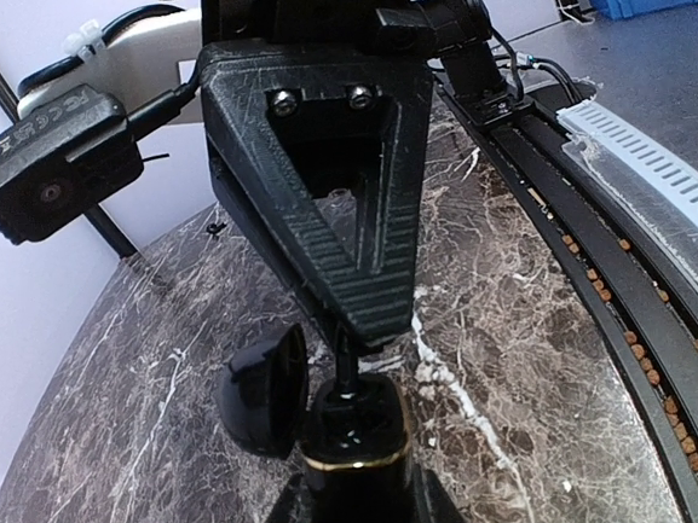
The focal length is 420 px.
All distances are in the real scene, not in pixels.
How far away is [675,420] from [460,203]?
235mm

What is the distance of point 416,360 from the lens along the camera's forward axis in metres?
0.234

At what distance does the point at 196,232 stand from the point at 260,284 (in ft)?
0.977

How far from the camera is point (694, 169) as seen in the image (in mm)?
212

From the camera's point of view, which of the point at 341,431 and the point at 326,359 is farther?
the point at 326,359

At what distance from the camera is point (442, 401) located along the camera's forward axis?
0.671ft

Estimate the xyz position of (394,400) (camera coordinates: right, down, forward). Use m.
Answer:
(0.009, 0.028, 0.080)

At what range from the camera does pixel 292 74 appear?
0.101 meters

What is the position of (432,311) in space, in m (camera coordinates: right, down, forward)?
(0.053, 0.031, 0.258)

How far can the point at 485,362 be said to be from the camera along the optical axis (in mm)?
209

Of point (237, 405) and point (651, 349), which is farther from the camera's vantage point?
point (651, 349)

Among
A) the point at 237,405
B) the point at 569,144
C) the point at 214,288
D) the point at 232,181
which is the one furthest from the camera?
the point at 214,288

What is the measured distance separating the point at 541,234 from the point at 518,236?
0.016 m

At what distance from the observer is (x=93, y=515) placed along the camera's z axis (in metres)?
0.258

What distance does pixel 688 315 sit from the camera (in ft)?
0.519

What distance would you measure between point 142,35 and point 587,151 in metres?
0.308

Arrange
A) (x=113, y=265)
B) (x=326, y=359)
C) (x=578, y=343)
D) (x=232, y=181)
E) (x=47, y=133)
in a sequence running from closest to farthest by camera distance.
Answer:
(x=47, y=133), (x=232, y=181), (x=578, y=343), (x=326, y=359), (x=113, y=265)

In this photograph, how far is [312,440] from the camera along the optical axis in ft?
0.233

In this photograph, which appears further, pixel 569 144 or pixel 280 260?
pixel 569 144

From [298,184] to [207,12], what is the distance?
0.059m

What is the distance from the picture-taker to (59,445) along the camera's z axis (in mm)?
373

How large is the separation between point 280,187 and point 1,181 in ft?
0.265

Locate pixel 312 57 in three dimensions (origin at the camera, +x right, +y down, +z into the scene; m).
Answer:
(-0.010, -0.056, 0.104)
